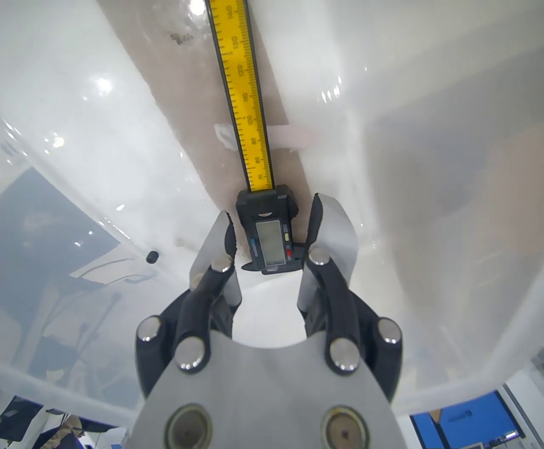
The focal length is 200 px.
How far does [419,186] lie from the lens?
12.8 centimetres

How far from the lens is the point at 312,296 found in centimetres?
8.0

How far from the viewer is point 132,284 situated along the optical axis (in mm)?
154

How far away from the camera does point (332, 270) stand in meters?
0.079

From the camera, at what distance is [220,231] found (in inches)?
4.22

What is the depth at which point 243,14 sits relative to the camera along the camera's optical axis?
71 mm

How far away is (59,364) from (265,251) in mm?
123

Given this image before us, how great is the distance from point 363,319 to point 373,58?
111 millimetres

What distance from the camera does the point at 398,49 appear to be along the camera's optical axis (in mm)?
86

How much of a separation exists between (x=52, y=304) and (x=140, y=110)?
4.59 inches

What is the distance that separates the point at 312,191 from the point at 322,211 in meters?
0.028

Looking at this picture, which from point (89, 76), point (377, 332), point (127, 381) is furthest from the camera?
point (127, 381)

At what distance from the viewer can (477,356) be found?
78 mm

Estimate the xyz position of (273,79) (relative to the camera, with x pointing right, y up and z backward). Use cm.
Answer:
(0.1, 6.3, -9.2)

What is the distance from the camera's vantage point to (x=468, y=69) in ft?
0.294

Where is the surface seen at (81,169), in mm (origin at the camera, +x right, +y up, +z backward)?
(-112, 28, -114)

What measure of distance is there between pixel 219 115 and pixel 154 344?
0.099 meters

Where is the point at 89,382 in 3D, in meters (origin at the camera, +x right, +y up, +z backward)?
(-0.098, -0.090, -0.099)

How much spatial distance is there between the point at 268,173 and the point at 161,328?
82mm

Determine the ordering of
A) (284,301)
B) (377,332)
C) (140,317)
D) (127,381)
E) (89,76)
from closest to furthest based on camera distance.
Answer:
(377,332)
(89,76)
(127,381)
(140,317)
(284,301)

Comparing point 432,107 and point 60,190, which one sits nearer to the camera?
point 432,107

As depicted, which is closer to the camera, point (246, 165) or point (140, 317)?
point (246, 165)
